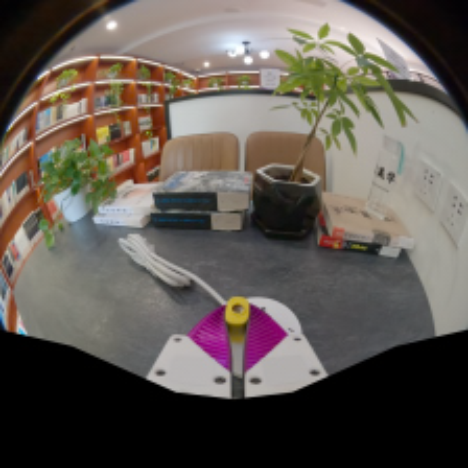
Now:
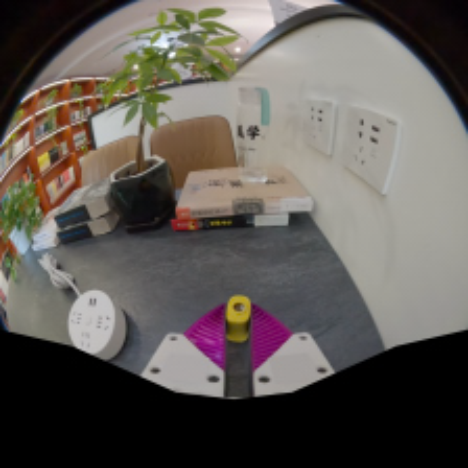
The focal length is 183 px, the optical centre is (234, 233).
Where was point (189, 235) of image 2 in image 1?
[332, 252]
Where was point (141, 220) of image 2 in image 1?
[290, 228]
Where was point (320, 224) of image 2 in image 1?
[414, 260]
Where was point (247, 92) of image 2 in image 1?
[389, 142]
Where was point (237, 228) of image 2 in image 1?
[367, 254]
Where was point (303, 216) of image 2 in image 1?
[403, 252]
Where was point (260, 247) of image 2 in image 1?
[385, 272]
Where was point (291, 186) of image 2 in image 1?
[400, 226]
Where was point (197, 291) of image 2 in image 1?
[354, 303]
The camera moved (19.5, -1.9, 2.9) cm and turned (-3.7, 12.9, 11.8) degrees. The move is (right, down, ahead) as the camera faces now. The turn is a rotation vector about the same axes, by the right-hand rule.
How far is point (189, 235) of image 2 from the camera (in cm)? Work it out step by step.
In image 1: (332, 252)
Lens distortion: too large to triangulate
Depth by eye ≈ 31.7 cm
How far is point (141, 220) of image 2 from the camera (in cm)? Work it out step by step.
In image 1: (290, 228)
Lens distortion: too large to triangulate
Depth by eye ≈ 30.8 cm
